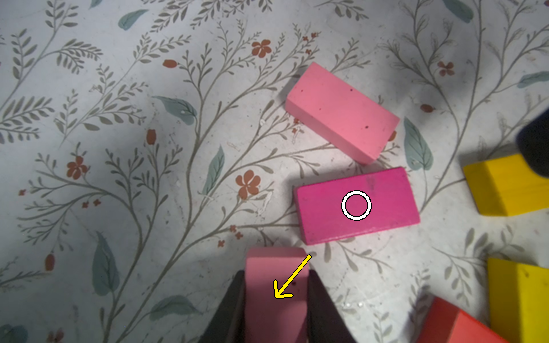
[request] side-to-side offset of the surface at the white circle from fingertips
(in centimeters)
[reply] 4.2 cm right
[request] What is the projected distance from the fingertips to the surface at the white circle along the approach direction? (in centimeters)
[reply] approximately 1.8 cm
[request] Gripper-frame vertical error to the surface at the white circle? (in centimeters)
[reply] 2.9 cm up
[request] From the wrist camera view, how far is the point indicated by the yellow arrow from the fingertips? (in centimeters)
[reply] approximately 1.5 cm
